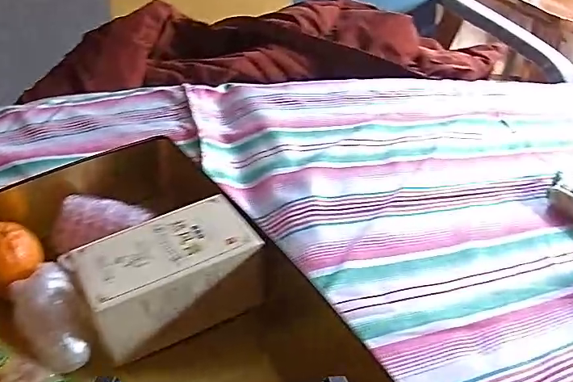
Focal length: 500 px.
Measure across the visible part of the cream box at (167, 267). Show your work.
True span ~ 6.9 cm
Edges: (147, 221), (196, 332)
Span in the image = sqrt((196 - 147)**2 + (332 - 221)**2) = 121 px
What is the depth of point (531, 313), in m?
0.288
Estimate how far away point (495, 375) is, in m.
0.253
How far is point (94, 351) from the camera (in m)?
0.274
